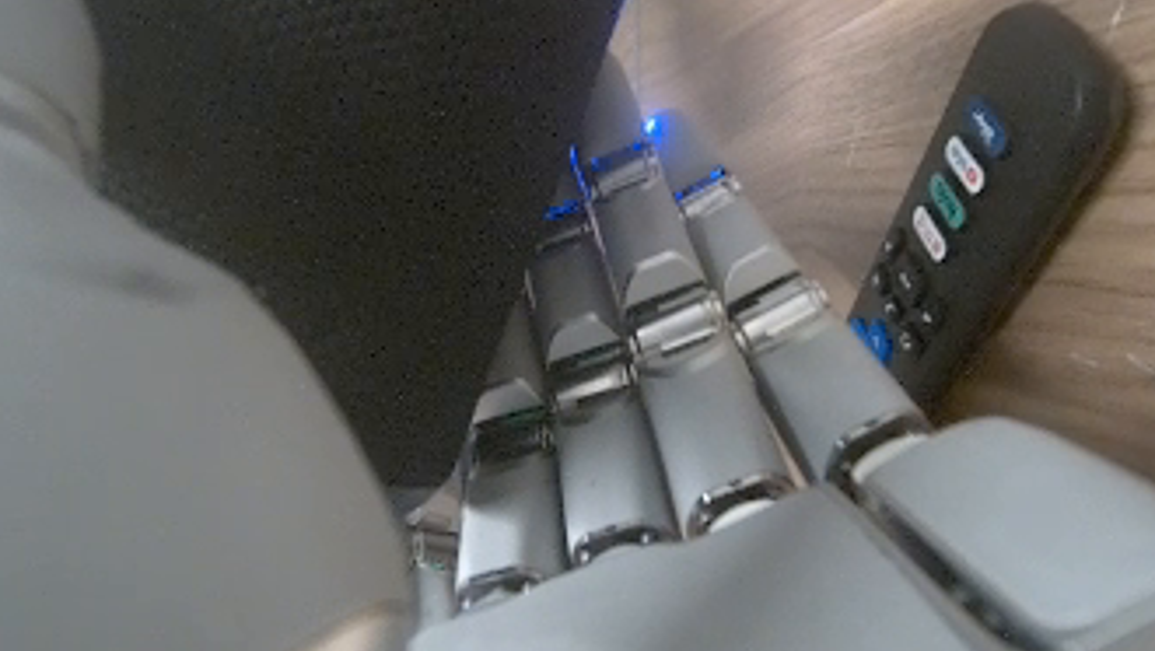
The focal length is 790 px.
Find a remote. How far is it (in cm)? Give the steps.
Pixel: (1027, 127)
Edge pixels: (919, 173), (1054, 240)
Apparent span = √((1054 - 919)² + (240 - 173)²) = 151 px
Actual span ≈ 3.5 cm
Depth = focal length × actual span / apparent span = 790 × 3.5 / 151 = 18.3 cm
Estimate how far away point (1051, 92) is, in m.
0.17
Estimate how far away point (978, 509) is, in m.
0.07
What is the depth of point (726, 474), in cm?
8.9
